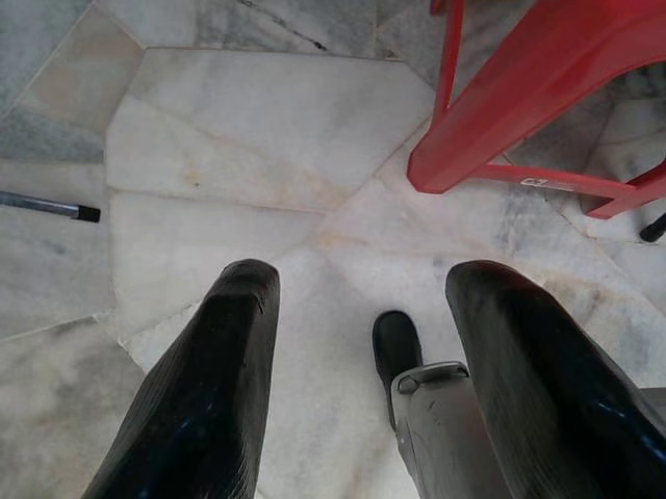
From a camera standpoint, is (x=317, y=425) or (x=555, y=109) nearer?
(x=555, y=109)

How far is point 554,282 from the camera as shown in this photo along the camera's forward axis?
66.5cm

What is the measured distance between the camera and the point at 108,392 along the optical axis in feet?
2.115

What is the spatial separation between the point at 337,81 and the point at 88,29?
0.417m

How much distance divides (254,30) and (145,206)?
33.6 centimetres

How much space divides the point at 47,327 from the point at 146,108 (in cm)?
37.7

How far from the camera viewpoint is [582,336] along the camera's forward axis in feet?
0.218

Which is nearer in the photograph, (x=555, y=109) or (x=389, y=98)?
(x=555, y=109)

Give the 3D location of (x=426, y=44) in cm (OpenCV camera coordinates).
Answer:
(13.9, -33.3, 68.6)

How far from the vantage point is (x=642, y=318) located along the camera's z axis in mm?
664

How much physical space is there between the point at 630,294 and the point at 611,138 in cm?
25.0

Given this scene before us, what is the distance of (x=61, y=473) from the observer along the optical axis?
0.639m

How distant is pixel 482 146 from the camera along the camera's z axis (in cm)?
46.4

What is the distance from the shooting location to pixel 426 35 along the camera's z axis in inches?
27.02

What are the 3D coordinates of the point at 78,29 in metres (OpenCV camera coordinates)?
(-0.428, -0.361, 0.689)

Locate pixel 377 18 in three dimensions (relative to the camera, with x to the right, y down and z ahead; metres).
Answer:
(0.060, -0.378, 0.689)

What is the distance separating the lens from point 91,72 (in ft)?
2.242

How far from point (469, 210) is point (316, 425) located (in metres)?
0.407

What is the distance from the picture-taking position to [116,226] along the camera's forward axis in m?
0.663

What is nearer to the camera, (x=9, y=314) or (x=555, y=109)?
(x=555, y=109)

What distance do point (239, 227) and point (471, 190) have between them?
1.212 feet
